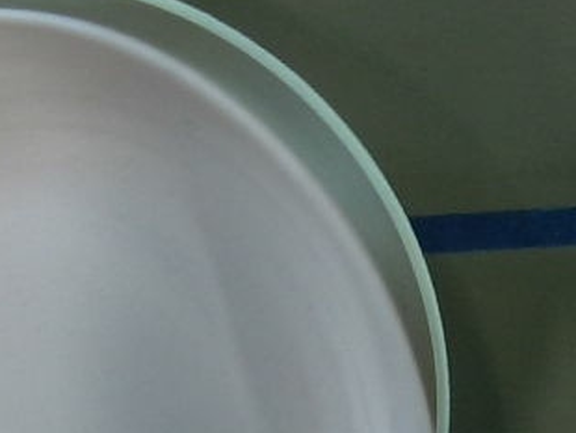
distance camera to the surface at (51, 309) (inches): 8.6
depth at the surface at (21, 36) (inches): 7.6
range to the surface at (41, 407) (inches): 8.7
